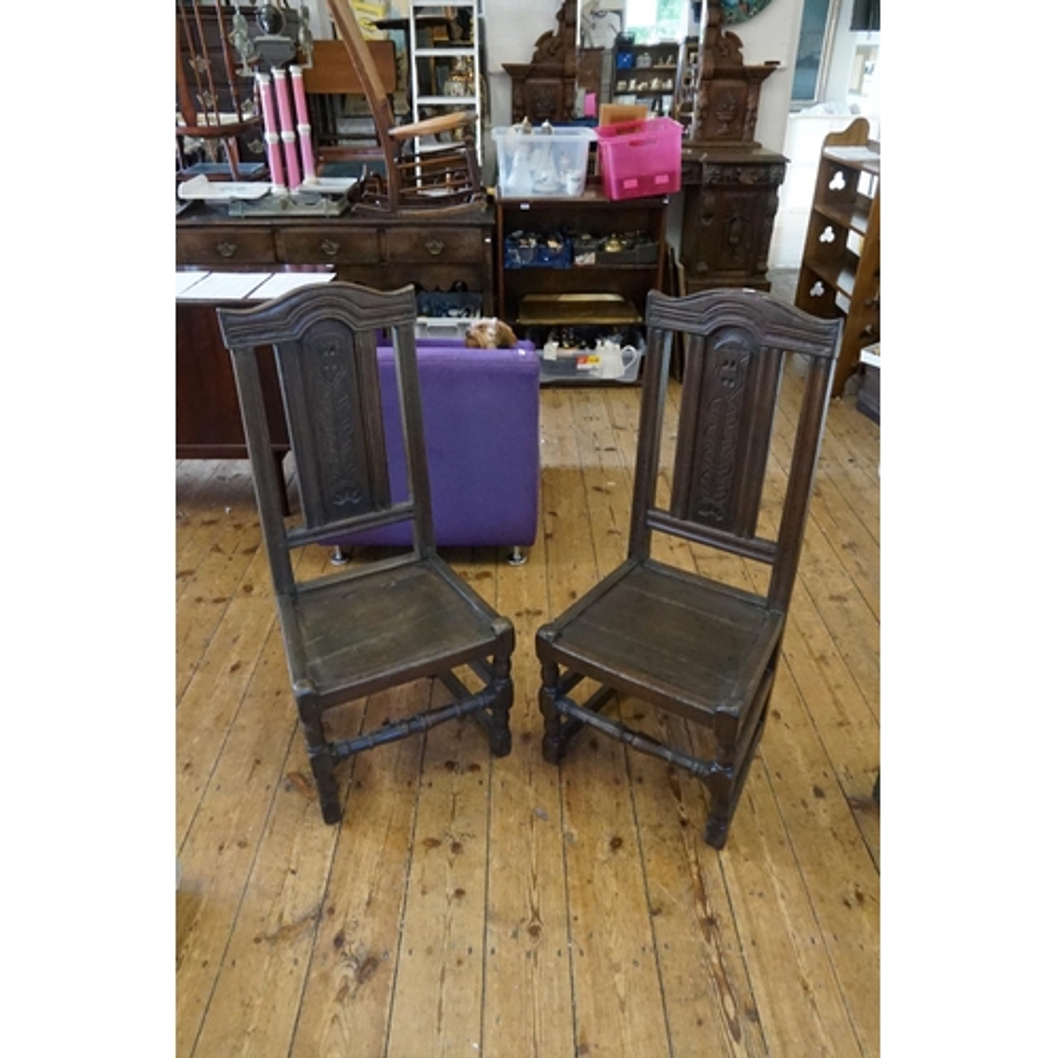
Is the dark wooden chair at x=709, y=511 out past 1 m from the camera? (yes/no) yes
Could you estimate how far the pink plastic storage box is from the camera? approx. 3.60 m
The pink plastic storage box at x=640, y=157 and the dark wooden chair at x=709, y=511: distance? approx. 1.85 m
